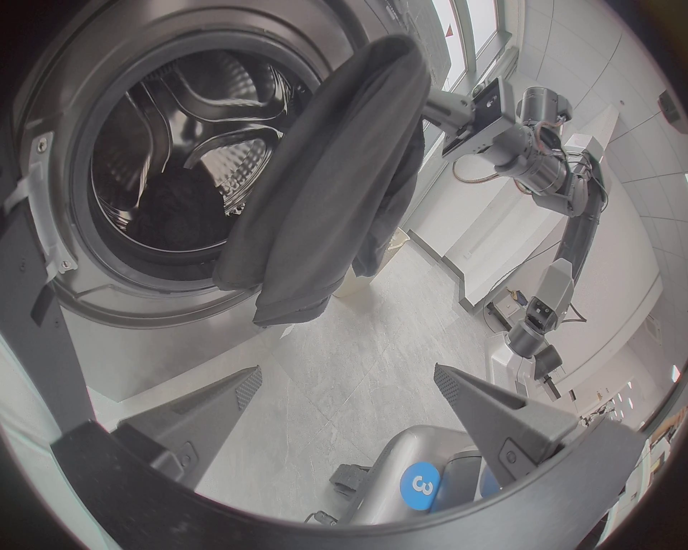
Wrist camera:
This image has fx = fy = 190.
Does the spot at x=508, y=220 appear deeper in the image than the spot at x=301, y=305?
Yes
distance from camera to the spot at x=472, y=287? Round it.
Roughly 1.7 metres
Farther one, the spot at x=238, y=124 or the spot at x=513, y=251?
The spot at x=513, y=251
From where this photo was taken, how far away is the spot at x=434, y=233? Round it.
Roughly 2.2 metres
Give the 3D distance separating the spot at x=301, y=305 and the spot at x=472, y=287. Round it.
Roughly 2.0 metres
depth from camera for the spot at x=442, y=226
Round it.
Roughly 2.1 metres
